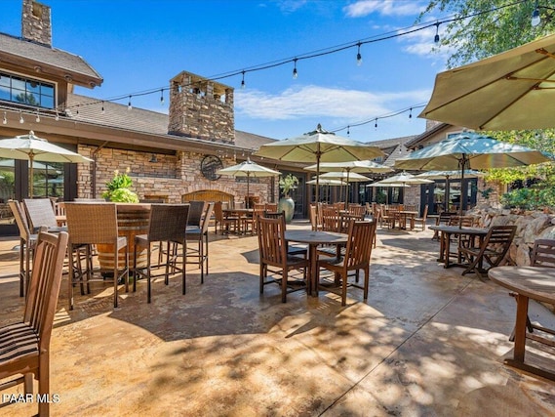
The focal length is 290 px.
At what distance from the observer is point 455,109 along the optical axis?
2779mm

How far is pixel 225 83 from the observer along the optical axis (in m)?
10.7

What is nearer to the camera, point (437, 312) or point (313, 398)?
point (313, 398)

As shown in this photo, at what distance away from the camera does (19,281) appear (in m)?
3.37

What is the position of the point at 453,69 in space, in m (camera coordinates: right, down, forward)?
(1.21, -0.95, 2.02)

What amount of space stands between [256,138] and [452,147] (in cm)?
1189

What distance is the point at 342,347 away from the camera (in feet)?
7.35

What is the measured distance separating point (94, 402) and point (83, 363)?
1.54ft

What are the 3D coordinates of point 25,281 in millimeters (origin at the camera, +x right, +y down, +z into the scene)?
(-2723, 791, 3126)

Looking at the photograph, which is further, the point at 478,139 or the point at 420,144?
the point at 420,144

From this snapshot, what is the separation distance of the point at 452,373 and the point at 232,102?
35.3ft

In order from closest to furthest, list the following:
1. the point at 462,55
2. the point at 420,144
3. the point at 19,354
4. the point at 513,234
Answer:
the point at 19,354
the point at 513,234
the point at 462,55
the point at 420,144

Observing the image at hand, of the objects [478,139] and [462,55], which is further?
[462,55]

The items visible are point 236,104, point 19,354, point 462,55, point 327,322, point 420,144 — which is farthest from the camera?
point 420,144

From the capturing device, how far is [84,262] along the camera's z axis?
4.87 meters

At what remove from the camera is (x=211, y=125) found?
1016 cm

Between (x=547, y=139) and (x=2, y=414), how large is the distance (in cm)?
786

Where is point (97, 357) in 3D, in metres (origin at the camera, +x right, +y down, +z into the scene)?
(-1.25, 1.04, 2.01)

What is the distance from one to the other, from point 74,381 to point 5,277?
3.11 meters

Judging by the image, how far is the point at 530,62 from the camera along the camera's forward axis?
2.07 metres

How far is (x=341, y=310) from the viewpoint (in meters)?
3.00

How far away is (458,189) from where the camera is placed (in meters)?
15.7

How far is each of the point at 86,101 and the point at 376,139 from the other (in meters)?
19.0
